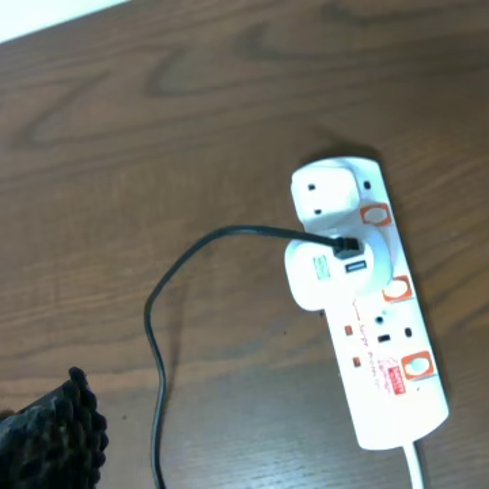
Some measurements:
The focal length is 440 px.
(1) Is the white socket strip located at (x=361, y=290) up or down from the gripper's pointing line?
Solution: Down.
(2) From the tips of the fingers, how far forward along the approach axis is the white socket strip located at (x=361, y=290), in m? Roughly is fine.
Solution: Approximately 0.17 m.
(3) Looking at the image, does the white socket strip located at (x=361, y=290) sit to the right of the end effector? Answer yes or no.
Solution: yes
